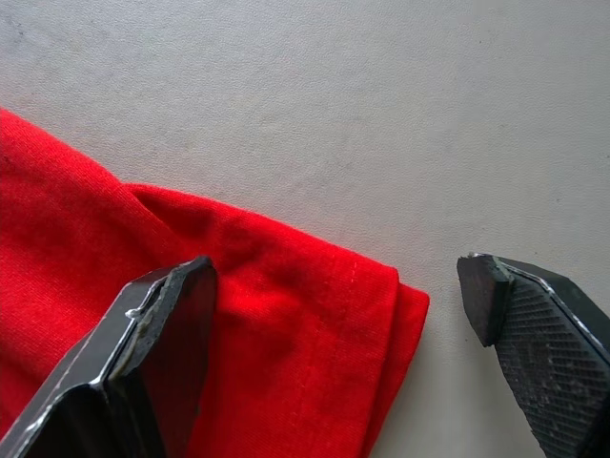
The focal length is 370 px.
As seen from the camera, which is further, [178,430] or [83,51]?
[83,51]

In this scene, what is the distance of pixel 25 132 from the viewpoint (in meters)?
0.10

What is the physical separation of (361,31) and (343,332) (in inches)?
3.61

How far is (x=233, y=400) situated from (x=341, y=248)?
4.8 cm

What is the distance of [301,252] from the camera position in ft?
0.32

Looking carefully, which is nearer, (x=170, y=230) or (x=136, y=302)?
(x=136, y=302)

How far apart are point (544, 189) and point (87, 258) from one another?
0.431 feet

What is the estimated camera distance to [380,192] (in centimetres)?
11.3

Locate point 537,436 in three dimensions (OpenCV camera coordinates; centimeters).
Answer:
(4.7, 4.2, 7.4)

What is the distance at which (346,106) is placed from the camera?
0.382 ft

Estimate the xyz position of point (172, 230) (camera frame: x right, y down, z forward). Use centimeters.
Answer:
(-3.6, 0.1, 10.1)

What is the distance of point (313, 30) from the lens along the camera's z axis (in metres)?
0.12

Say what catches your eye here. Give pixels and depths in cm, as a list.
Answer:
- folded hem [315, 325]: 9.5 cm

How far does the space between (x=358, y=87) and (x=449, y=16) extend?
38 millimetres

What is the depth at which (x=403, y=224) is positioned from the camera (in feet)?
0.37

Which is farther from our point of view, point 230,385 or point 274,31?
point 274,31

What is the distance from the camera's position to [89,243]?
0.307 ft

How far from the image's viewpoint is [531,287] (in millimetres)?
73
